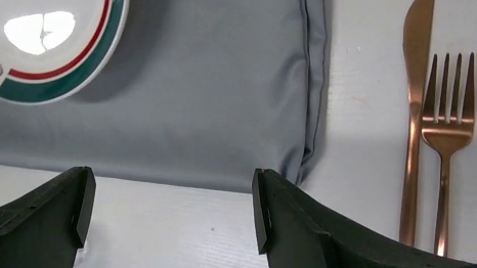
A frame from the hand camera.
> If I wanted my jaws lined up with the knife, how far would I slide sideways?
right by 14.8 centimeters
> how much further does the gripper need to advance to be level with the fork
7.1 centimeters
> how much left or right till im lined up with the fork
right by 16.4 centimeters
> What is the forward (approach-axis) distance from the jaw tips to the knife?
12.6 centimeters
